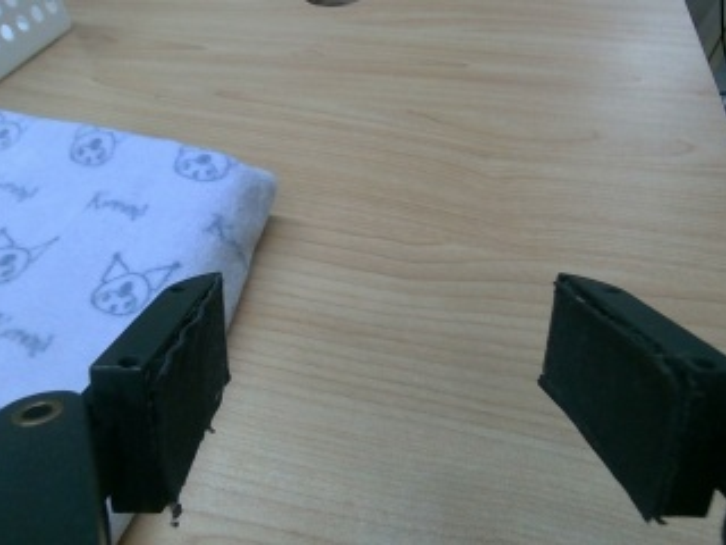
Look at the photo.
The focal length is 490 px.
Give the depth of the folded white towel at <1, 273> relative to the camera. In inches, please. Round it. 7 in.
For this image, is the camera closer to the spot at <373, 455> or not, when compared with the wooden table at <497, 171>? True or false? True.
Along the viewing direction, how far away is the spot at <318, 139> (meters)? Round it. 0.26 m.
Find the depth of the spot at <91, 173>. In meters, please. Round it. 0.19 m.
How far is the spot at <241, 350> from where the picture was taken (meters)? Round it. 0.17 m.
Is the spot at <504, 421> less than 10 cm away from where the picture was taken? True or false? False.
